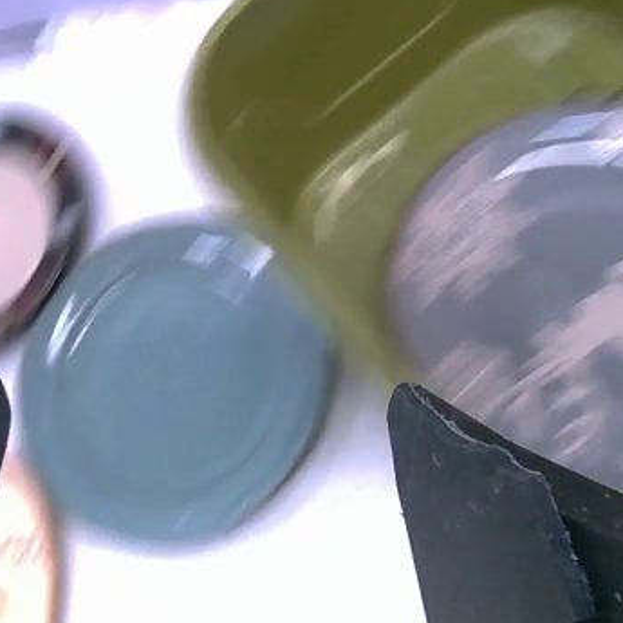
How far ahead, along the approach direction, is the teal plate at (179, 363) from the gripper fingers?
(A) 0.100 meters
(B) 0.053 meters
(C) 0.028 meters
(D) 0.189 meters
D
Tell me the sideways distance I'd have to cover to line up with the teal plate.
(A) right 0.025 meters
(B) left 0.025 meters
B
